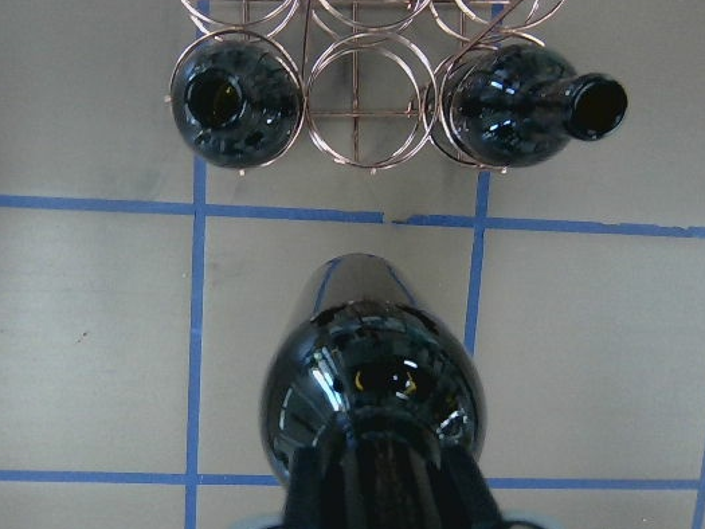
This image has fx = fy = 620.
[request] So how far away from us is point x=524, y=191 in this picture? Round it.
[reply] 53 centimeters.
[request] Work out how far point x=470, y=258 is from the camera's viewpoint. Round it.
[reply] 54 centimeters.
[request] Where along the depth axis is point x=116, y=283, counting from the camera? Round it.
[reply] 52 centimeters.
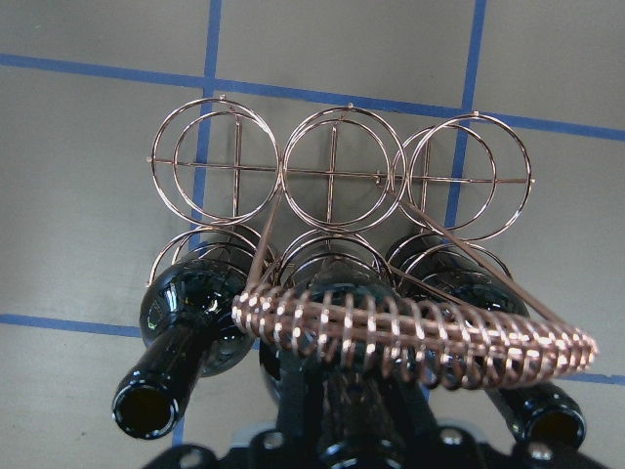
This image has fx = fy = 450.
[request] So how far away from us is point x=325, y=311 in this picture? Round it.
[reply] 11 centimeters.
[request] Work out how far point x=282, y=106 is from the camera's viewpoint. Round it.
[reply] 41 centimeters.
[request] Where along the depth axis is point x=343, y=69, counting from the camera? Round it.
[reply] 41 centimeters.
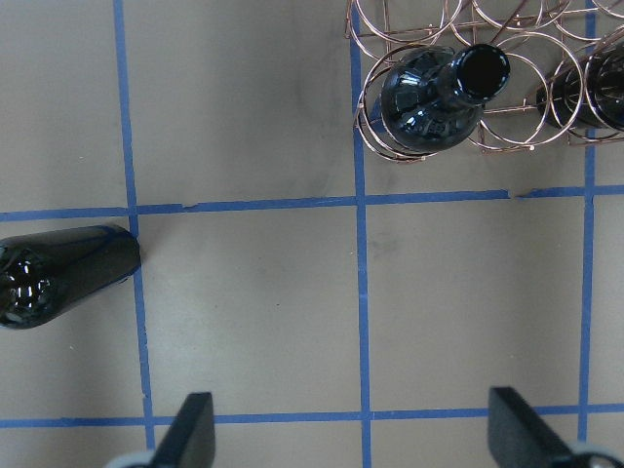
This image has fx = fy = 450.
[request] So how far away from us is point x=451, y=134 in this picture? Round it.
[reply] 30 centimeters.
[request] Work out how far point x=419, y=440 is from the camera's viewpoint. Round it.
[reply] 50 centimeters.
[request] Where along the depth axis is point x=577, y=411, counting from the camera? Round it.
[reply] 49 centimeters.
